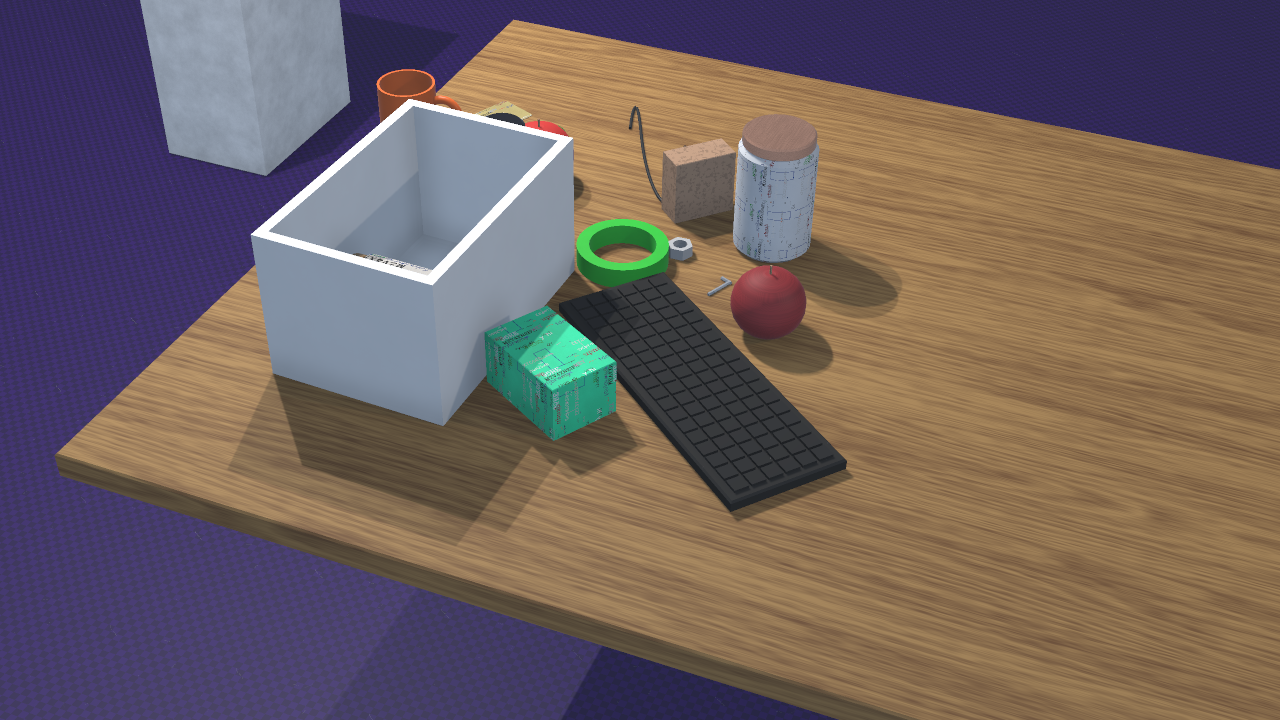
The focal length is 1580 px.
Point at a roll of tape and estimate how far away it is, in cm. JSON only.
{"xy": [621, 234], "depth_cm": 182.2}
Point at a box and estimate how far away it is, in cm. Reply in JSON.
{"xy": [550, 372], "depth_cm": 153.4}
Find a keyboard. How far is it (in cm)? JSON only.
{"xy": [703, 391], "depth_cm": 159.0}
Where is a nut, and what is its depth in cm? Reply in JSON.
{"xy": [680, 248], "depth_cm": 179.9}
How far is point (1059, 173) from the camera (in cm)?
196.9
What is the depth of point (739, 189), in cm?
177.0
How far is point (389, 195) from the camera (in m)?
1.734
